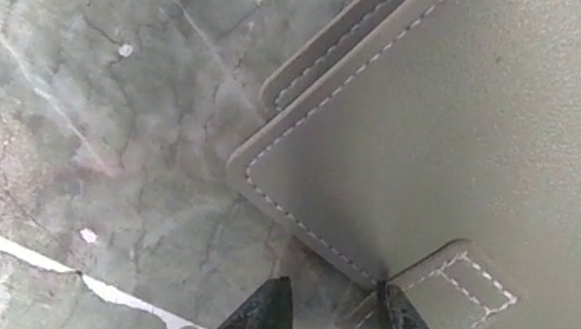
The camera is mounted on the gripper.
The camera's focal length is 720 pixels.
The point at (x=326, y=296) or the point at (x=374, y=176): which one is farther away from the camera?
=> The point at (x=326, y=296).
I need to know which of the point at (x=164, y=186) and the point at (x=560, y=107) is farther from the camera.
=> The point at (x=164, y=186).
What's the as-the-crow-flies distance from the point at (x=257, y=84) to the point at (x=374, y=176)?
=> ~2.9 centimeters.
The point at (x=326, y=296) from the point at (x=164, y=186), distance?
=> ~4.2 centimeters.
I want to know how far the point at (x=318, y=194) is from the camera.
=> ~13.9 centimeters.
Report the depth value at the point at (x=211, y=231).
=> ~14.8 centimeters.
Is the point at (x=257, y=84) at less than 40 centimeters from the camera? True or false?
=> True.
